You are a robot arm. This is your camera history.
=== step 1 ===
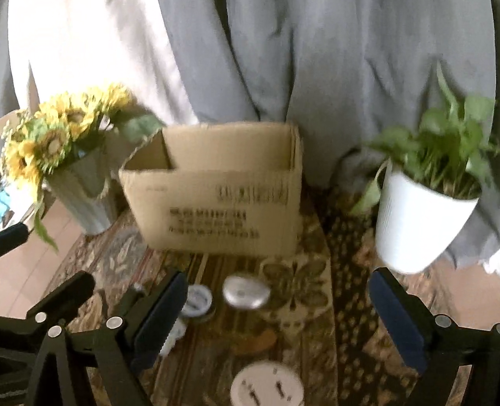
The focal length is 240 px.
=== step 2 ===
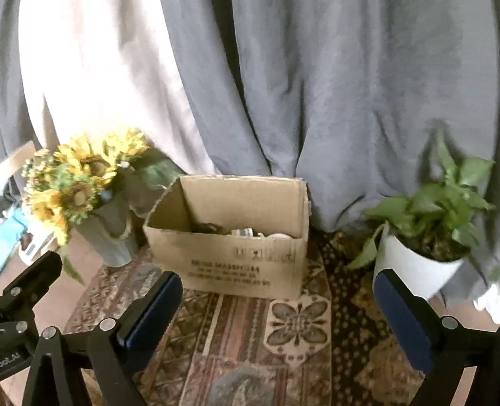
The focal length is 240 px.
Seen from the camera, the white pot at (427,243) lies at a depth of 0.27m.
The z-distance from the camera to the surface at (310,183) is 0.39m.
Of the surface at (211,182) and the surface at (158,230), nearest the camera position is the surface at (158,230).
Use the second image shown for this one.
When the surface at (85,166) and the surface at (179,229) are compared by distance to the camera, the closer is the surface at (85,166).
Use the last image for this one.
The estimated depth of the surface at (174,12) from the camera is 0.27m.
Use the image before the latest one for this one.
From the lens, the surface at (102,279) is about 0.32m away.
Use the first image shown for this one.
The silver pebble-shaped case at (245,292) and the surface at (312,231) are 0.16m apart.
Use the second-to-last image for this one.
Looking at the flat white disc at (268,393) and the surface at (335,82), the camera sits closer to the flat white disc at (268,393).
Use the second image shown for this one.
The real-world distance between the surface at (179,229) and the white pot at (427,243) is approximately 0.42m.
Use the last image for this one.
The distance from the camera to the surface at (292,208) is 0.43m.
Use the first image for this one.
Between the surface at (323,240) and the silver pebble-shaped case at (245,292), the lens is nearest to the silver pebble-shaped case at (245,292).
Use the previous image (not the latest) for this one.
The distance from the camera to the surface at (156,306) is 0.08m.
